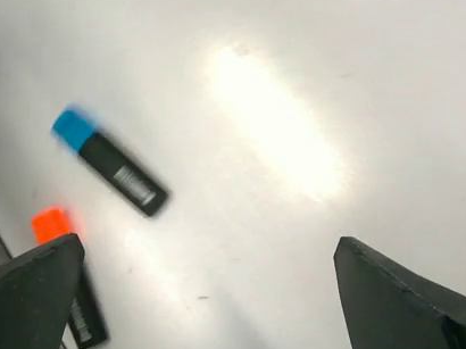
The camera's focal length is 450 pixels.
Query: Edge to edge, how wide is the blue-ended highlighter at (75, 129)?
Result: ~25 mm
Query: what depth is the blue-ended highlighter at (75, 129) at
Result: ~339 mm
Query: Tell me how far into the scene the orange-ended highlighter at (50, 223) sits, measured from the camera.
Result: ~337 mm
